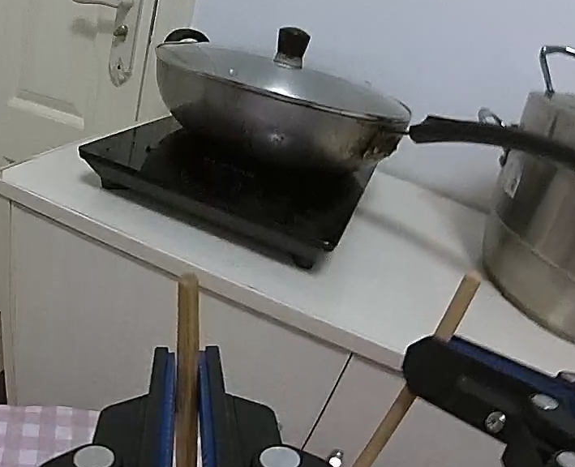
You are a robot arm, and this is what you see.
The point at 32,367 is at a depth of 55.3 cm.
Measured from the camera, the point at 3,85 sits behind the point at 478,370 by 89.3 cm.
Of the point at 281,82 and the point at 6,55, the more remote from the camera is the point at 6,55.
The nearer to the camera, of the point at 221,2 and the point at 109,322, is the point at 109,322.
